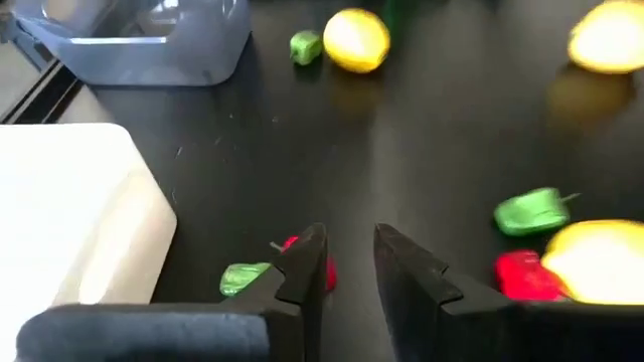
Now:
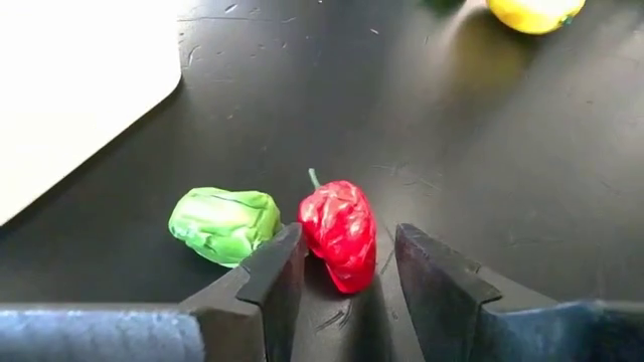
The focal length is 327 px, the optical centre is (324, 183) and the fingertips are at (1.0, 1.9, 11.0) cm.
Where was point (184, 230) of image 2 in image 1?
[228, 291]
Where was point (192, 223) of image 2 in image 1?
[232, 287]
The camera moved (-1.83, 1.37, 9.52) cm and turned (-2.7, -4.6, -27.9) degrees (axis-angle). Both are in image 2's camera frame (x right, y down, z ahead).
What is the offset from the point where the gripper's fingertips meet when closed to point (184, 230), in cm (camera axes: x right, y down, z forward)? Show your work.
Match in image 1: (228, 291)
Lens distortion: small
Corrected for the turn = (228, 291) rotated by (2.7, 4.6, 27.9) degrees = (222, 223)
Shift in x = 222 − 184 = 38 px
Pixels from centre = 222 − 324 = -102 px
Depth = (focal length × move right − pixels from centre × move ahead) ÷ shift = (327 × (-1.83) − (-102) × 9.52) ÷ 38 = (-598.41 − (-971.04)) ÷ 38 = 372.63 ÷ 38 = 9.8 cm
Right of the camera = (x − centre x) × depth ÷ focal length = (184 − 324) × 9.8 ÷ 327 = -4.2 cm
Down from the camera = (y − centre y) × depth ÷ focal length = (230 − 183) × 9.8 ÷ 327 = 1.4 cm
Offset = (right, down, depth) − fingertips = (-4.2, 1.4, 9.8) − (1.0, 1.9, 11.0) = (-5.2, -0.5, -1.2) cm
Between the fingers? no
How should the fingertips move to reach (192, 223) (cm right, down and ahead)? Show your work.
Match in image 1: (232, 287)
Lens distortion: small
Corrected for the turn = (232, 287) rotated by (2.7, 4.6, 27.9) degrees = (227, 222)
Shift in x = 227 − 192 = 35 px
Pixels from centre = 227 − 324 = -97 px
Depth = (focal length × move right − pixels from centre × move ahead) ÷ shift = (327 × (-1.83) − (-97) × 9.52) ÷ 35 = (-598.41 − (-923.44)) ÷ 35 = 325.03 ÷ 35 = 9.3 cm
Right of the camera = (x − centre x) × depth ÷ focal length = (192 − 324) × 9.3 ÷ 327 = -3.8 cm
Down from the camera = (y − centre y) × depth ÷ focal length = (223 − 183) × 9.3 ÷ 327 = 1.1 cm
Offset = (right, down, depth) − fingertips = (-3.8, 1.1, 9.3) − (1.0, 1.9, 11.0) = (-4.8, -0.8, -1.7) cm
Between the fingers? maybe
